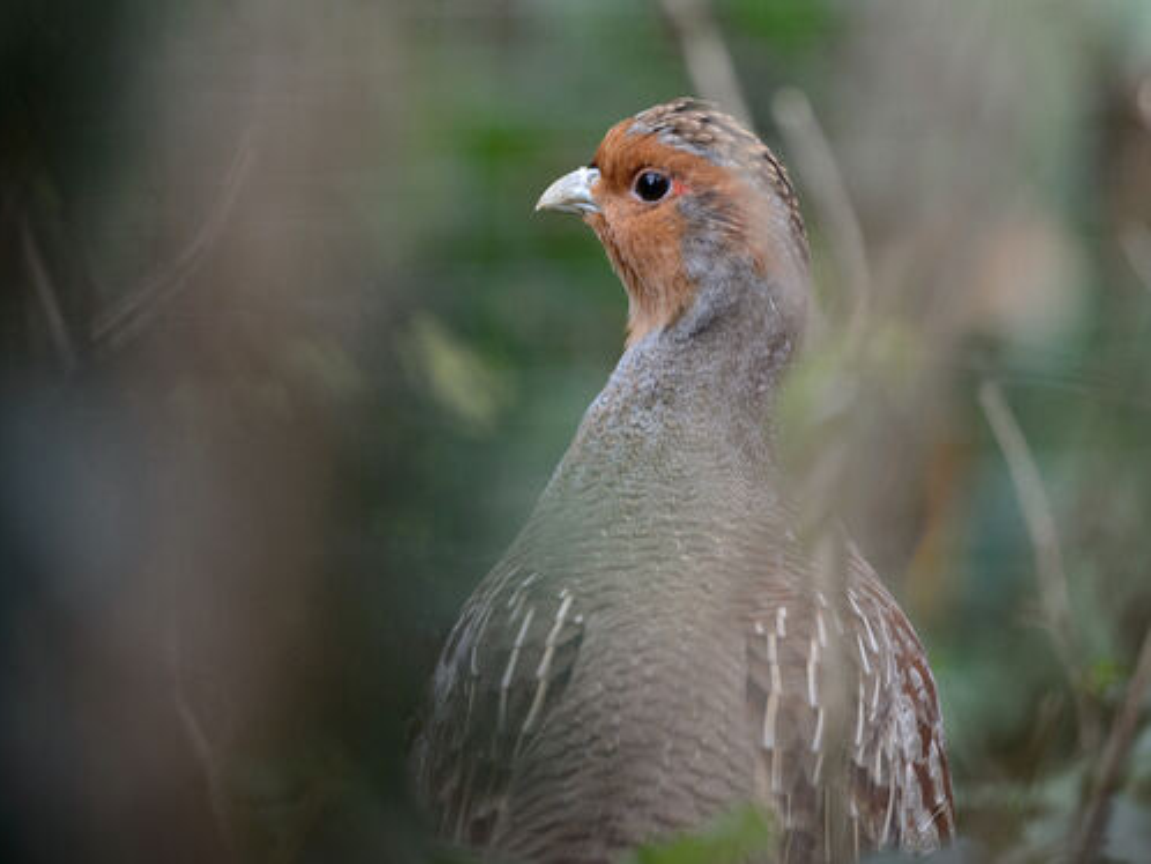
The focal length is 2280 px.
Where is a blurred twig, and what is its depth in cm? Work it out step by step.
Pixel: (1041, 544)
Opposite edges: (990, 382), (1092, 747)
Apparent size = √((1092 − 990)² + (747 − 382)²) = 379 px
Real size ≈ 7.5 cm
Distance from the camera = focal length × real size / apparent size = 2280 × 7.5 / 379 = 45.1 cm
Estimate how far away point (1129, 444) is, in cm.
51.9
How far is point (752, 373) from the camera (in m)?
0.517
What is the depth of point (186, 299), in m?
0.438
